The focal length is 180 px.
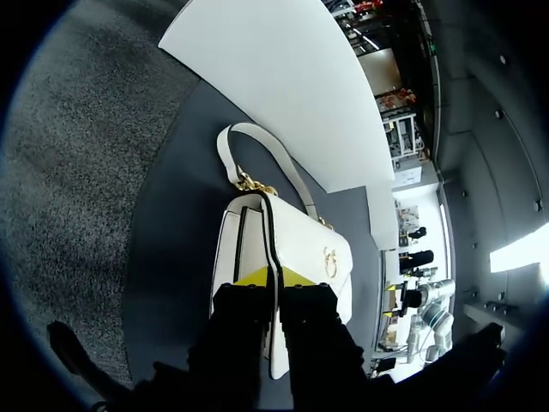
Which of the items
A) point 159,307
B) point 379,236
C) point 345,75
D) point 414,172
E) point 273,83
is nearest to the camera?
point 159,307

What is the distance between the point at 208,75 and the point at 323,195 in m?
0.292

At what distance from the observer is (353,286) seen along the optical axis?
0.450 metres

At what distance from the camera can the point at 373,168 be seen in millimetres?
265

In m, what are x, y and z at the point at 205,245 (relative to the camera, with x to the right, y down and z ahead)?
(-0.055, 0.033, 0.137)

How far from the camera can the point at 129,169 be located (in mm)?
95

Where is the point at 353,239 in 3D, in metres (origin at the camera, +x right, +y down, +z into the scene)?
(0.238, 0.107, 0.502)

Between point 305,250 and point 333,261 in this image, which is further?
point 333,261

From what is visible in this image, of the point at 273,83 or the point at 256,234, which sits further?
the point at 273,83

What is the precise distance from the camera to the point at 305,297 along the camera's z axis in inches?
3.13

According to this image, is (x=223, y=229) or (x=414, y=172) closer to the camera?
(x=223, y=229)

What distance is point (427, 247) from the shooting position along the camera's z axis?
12.254ft

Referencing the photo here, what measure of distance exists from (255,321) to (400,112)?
11.122 feet

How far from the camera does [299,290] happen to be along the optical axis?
0.085 metres

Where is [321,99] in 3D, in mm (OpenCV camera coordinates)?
(52, -114, 172)

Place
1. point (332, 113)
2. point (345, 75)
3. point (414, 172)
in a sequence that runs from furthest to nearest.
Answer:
point (414, 172), point (332, 113), point (345, 75)

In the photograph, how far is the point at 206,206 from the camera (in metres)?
0.145

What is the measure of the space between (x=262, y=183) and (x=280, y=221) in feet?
0.298

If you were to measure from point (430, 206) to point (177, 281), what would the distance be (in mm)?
6260

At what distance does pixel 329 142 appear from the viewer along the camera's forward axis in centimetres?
23.2

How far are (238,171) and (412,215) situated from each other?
6.002 meters

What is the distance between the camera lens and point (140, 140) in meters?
0.103

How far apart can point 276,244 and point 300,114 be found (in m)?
0.156
